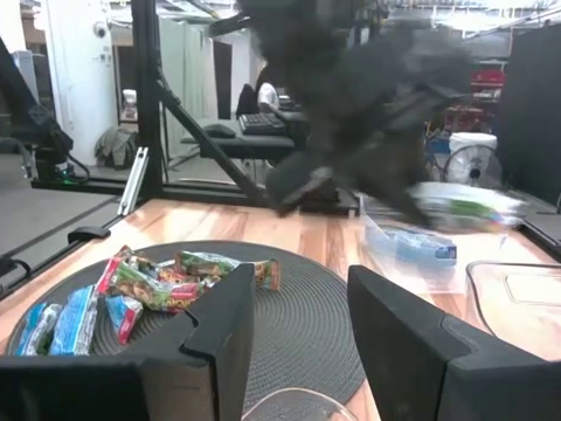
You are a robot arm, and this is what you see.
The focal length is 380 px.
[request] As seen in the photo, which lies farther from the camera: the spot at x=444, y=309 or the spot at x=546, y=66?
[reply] the spot at x=546, y=66
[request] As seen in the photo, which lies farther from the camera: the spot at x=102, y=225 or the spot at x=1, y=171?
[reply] the spot at x=1, y=171
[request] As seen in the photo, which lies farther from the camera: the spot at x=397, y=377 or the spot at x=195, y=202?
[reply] the spot at x=195, y=202
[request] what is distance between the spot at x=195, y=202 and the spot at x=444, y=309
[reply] 51.4 cm
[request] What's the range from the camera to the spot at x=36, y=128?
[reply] 75.9 cm
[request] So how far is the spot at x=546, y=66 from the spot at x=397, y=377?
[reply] 424.3 cm
